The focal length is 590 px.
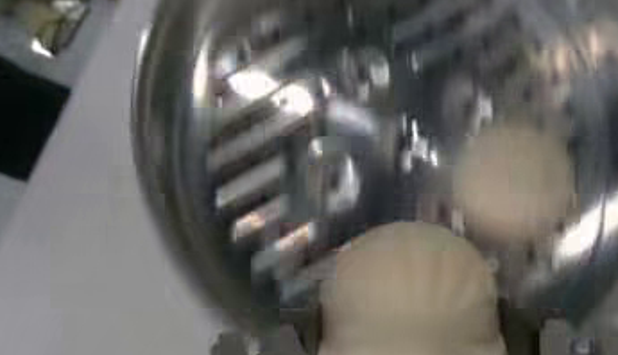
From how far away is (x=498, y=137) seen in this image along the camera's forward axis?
0.349m

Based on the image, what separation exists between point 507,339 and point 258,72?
233mm

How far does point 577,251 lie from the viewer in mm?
324

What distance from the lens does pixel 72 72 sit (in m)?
1.111

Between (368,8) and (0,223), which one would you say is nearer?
(368,8)

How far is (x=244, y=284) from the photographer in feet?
1.190

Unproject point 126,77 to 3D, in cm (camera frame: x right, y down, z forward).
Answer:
(-15.7, -8.7, 54.8)

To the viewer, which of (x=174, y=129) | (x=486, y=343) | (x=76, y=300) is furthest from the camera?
(x=76, y=300)

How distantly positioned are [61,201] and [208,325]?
0.161 metres

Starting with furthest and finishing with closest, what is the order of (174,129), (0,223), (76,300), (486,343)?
(0,223) → (76,300) → (174,129) → (486,343)

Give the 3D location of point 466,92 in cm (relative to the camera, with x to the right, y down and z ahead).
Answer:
(10.2, -5.5, 37.2)

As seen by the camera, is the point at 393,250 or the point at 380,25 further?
the point at 380,25

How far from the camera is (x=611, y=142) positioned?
0.336 m

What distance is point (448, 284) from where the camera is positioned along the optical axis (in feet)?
0.732

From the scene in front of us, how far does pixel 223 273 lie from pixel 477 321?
17.4 centimetres

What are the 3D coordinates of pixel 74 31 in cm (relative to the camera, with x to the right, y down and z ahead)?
(-42.2, -26.6, 115.5)

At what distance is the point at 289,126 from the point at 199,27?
78mm

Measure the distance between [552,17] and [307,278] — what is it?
225 millimetres

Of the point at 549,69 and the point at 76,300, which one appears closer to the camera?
the point at 549,69

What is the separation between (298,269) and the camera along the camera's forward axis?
36.5cm

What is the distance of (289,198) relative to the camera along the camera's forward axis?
37.3 cm

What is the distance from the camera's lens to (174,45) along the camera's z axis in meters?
0.340

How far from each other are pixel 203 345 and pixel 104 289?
0.093 metres
